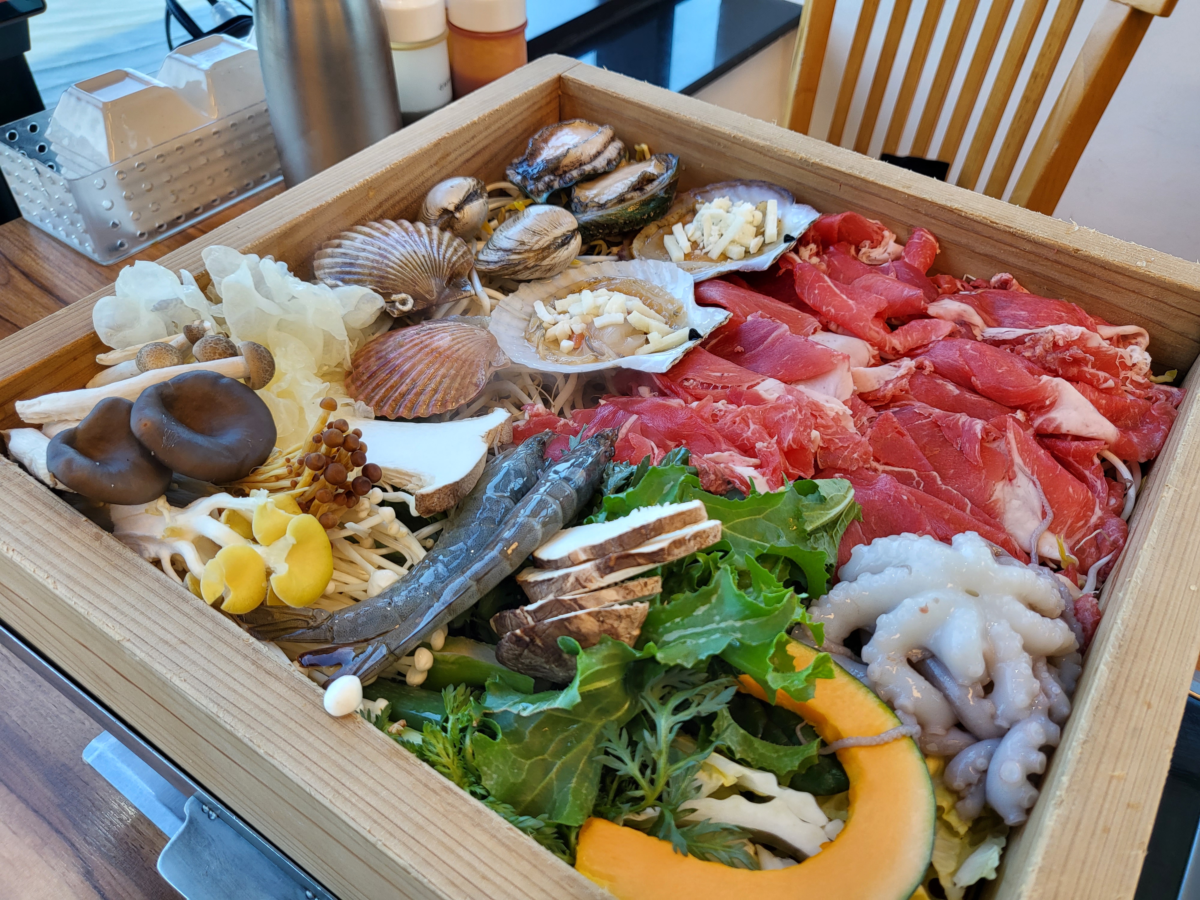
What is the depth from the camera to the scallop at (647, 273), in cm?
43.1
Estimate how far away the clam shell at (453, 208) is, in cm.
50.4
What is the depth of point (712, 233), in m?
0.480
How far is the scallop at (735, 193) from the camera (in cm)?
49.5
